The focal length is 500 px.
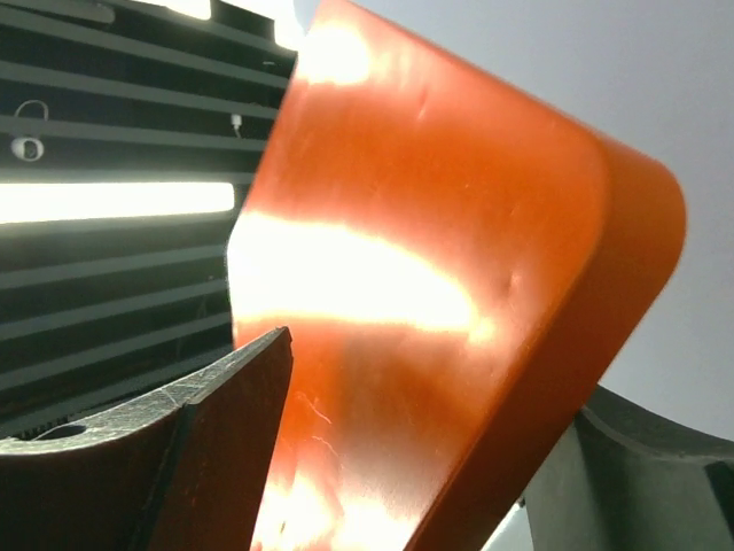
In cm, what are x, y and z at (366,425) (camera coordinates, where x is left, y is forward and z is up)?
(0.0, 12.4, -3.7)

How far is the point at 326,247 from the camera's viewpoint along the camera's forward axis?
0.16 meters

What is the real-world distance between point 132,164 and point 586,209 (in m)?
2.36

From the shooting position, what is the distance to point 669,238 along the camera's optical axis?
7.5cm

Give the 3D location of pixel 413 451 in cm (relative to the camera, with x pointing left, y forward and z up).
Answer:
(-1.0, 10.5, -3.7)

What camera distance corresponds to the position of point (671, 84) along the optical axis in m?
0.54

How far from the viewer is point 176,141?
2.24m

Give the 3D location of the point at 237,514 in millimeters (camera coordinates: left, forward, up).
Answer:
(27, 108, -50)

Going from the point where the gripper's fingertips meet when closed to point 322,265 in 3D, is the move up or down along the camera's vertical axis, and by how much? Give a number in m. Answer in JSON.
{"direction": "up", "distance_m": 0.021}

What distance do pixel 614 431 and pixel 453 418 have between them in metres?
0.03

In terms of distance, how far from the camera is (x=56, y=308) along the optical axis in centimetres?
214.1

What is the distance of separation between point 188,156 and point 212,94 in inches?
12.39

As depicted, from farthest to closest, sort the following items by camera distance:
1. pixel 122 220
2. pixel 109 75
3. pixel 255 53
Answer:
pixel 255 53, pixel 122 220, pixel 109 75

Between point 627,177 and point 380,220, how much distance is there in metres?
0.07

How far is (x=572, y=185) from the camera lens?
3.09 inches

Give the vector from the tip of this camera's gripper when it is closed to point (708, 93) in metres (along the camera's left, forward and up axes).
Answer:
(-0.373, 0.368, 0.222)

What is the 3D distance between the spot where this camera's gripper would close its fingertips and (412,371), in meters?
0.04

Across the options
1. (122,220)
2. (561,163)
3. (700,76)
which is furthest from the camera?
(122,220)

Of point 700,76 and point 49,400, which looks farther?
point 49,400

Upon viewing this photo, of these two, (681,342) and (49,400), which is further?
(49,400)

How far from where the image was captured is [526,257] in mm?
85

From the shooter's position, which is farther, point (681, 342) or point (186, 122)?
point (186, 122)

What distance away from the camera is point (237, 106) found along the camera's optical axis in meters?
2.39

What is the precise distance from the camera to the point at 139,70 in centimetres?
206.7

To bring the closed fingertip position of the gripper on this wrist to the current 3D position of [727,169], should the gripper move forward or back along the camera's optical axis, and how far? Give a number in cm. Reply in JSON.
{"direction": "forward", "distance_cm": 37.4}

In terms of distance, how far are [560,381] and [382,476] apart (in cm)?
5.0

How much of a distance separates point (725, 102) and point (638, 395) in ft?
1.25
